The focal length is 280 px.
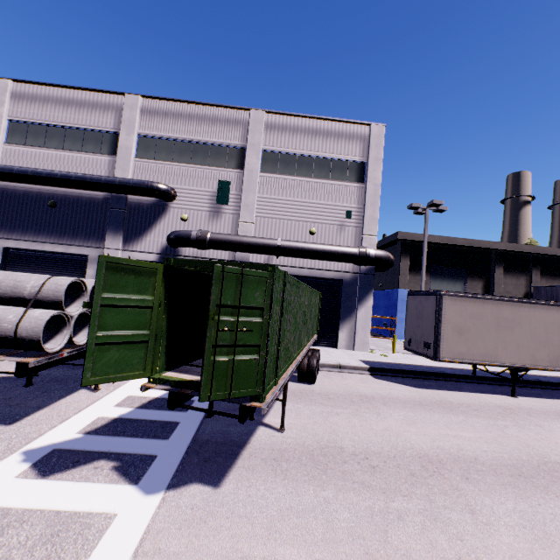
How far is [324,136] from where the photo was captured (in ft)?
61.0

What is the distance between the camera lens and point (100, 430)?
19.5 ft

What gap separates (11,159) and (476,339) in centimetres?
2724

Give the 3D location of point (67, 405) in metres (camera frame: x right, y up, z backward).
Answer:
(-5.26, -3.11, -6.95)

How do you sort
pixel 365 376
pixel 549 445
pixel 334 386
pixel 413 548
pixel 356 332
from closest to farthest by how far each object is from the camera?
pixel 413 548 → pixel 549 445 → pixel 334 386 → pixel 365 376 → pixel 356 332

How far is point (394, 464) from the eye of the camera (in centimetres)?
568

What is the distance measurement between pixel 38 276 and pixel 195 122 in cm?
1570

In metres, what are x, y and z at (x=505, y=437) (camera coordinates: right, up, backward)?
(6.03, -4.20, -7.49)

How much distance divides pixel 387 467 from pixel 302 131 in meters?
18.8

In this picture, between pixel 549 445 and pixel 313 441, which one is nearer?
pixel 313 441

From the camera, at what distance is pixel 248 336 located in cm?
423

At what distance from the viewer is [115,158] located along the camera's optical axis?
58.4 ft

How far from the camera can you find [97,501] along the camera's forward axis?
158 inches

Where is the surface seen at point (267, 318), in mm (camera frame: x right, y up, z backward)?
(-198, -595, -4379)

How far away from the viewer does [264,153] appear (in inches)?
726

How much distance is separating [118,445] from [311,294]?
24.5 feet

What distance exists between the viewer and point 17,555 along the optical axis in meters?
3.14

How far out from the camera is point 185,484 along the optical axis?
4531mm

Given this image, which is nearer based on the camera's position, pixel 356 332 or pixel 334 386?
pixel 334 386

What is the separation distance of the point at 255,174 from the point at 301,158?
332 centimetres

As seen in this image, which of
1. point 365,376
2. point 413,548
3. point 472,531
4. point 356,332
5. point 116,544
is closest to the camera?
point 116,544

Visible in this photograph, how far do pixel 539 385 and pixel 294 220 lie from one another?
609 inches
